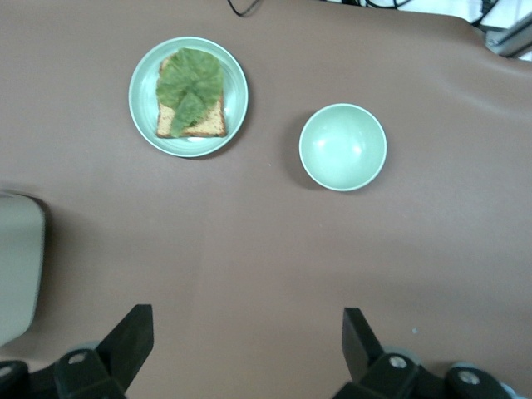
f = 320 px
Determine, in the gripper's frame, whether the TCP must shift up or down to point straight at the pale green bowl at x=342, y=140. up
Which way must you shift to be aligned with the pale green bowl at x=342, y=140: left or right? right
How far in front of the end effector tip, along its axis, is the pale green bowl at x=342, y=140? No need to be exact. 0.39 meters
